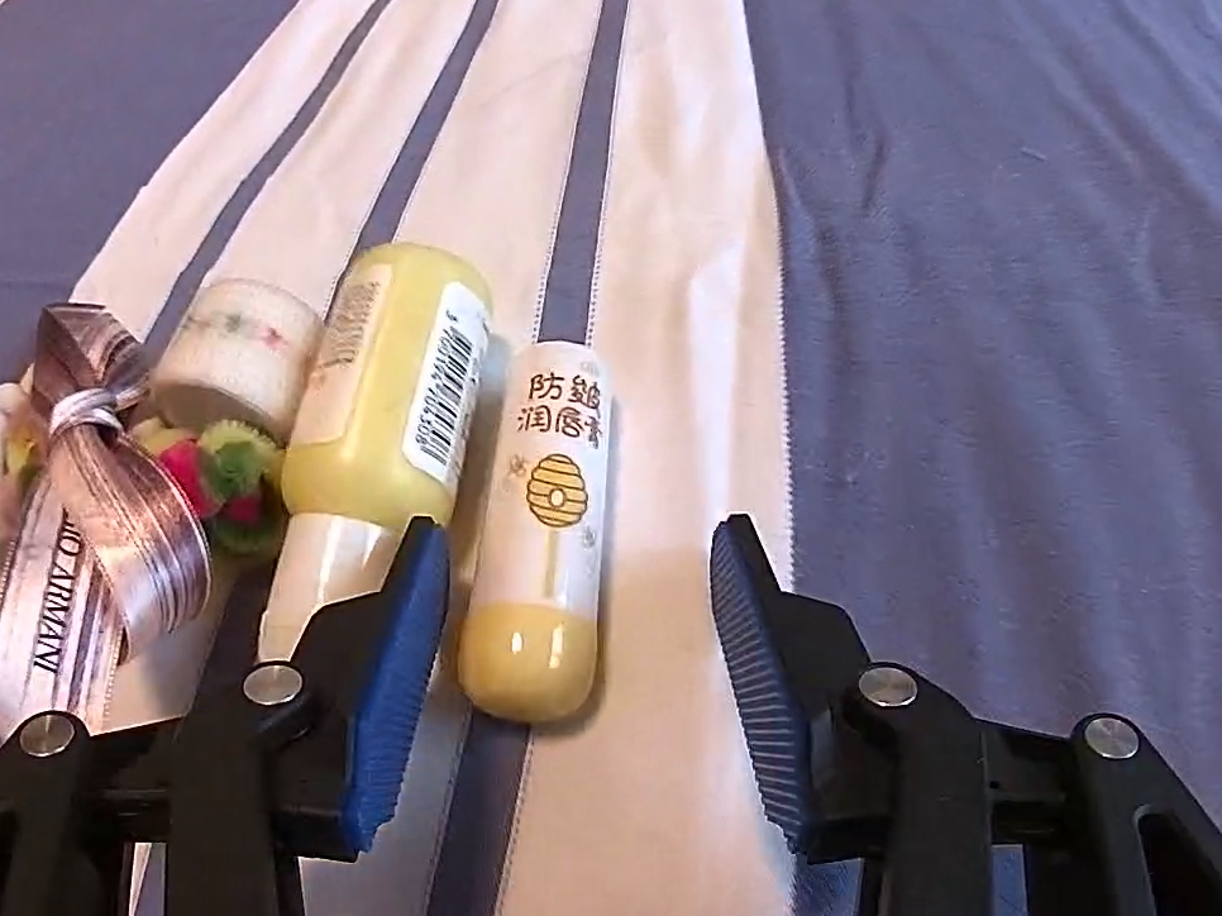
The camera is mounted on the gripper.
the bottle located at x=528, y=628, width
In centimetres, please. Tell me briefly. -> roughly 1.9 centimetres
